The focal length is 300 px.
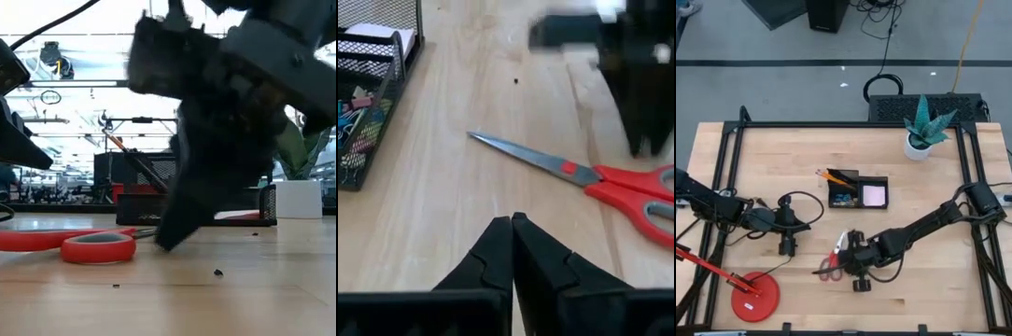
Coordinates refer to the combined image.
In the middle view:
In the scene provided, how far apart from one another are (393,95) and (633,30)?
182mm

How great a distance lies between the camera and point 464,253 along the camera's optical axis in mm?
174

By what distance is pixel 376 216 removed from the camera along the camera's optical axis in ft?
0.592

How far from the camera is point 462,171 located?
21.5 cm

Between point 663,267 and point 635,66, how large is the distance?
0.125m

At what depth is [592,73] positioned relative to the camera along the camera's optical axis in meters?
0.327

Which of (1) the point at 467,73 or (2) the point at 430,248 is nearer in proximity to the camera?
(2) the point at 430,248

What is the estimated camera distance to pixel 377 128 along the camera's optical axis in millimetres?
215

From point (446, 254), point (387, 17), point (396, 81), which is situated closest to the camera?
point (446, 254)

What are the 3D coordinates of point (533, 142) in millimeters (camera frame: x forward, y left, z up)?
(244, -21, 20)

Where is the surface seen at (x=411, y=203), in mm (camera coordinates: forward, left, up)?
(191, 62, -23)

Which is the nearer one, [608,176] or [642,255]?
[642,255]

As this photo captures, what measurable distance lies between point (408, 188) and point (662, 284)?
0.539 ft

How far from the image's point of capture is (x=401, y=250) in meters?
0.169

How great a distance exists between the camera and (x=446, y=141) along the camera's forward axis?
0.233m

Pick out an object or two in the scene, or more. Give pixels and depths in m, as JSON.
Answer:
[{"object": "red-handled scissors", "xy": [645, 190], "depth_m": 0.217}]

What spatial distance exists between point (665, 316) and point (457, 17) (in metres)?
0.409

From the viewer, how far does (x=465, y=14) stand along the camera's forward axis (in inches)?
15.40
